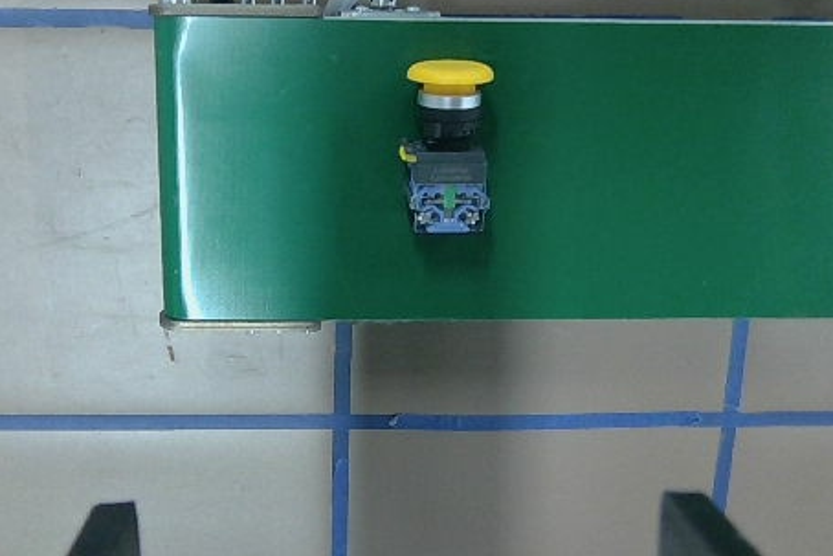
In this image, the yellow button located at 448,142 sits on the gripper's right.
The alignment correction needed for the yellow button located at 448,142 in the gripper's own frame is 1.7 in right and 2.4 in up.
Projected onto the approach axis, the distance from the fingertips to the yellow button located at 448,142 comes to 9.7 in.
